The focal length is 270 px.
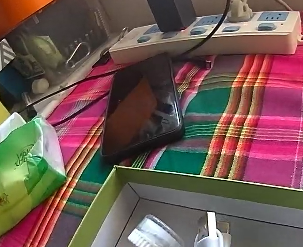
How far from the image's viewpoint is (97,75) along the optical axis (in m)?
0.399

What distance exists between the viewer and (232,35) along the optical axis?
0.276 meters

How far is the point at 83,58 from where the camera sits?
493 mm

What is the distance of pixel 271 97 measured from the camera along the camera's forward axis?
206 mm

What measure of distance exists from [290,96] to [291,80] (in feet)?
0.087

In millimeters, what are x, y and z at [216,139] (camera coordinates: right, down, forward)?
(47, 11, 194)

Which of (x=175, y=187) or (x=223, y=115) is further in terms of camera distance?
(x=223, y=115)

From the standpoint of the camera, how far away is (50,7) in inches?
16.43

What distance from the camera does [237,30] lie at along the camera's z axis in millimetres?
277

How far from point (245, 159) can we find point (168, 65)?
16.2 cm

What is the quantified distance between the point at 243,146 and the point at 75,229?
13.9 cm

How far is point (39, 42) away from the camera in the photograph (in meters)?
0.423

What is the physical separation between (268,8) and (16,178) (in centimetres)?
38.0

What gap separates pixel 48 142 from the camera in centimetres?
23.7

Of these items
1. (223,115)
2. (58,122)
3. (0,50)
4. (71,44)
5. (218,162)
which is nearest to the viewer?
(218,162)

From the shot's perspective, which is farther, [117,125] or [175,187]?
[117,125]

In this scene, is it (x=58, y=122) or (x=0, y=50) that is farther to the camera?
(x=0, y=50)

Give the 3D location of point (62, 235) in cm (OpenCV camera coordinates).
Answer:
(-7.3, 8.2, 19.3)

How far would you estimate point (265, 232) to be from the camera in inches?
4.92

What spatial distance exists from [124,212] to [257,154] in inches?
3.76

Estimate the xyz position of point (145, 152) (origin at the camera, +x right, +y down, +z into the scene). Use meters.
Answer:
(-0.005, 0.023, 0.219)

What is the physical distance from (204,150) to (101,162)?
94 mm

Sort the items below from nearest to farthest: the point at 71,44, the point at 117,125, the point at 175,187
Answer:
the point at 175,187 → the point at 117,125 → the point at 71,44
